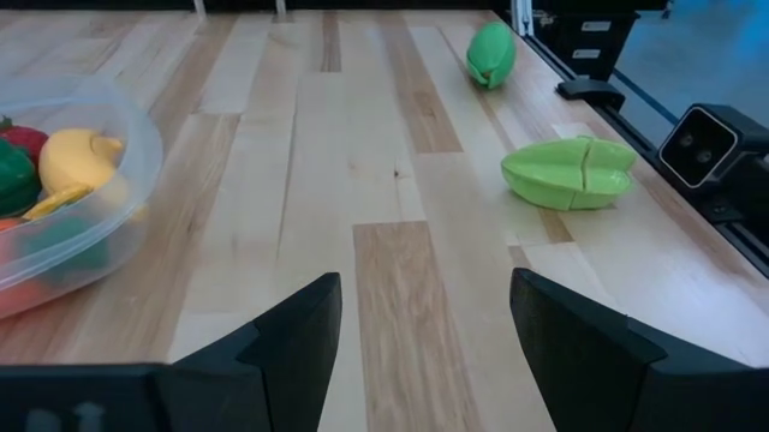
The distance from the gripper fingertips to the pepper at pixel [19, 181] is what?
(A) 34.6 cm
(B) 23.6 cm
(B)
